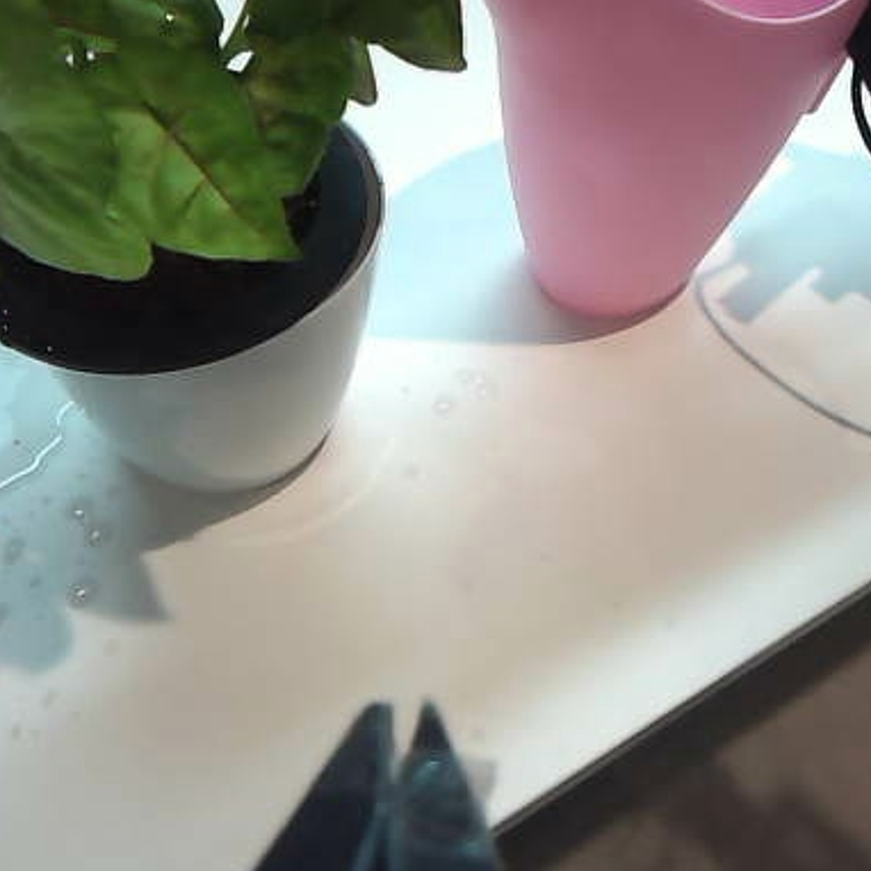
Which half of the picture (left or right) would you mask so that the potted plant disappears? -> left
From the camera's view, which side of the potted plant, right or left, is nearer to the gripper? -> right
